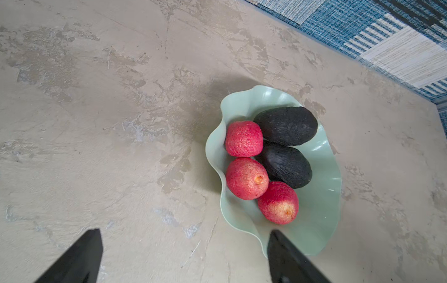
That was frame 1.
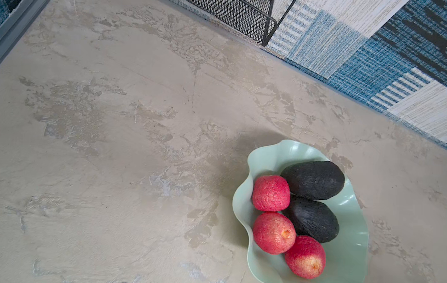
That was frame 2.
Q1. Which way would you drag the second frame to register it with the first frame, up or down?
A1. Up.

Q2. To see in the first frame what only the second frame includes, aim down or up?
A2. Up.

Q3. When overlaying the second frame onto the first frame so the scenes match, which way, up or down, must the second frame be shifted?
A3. Up.

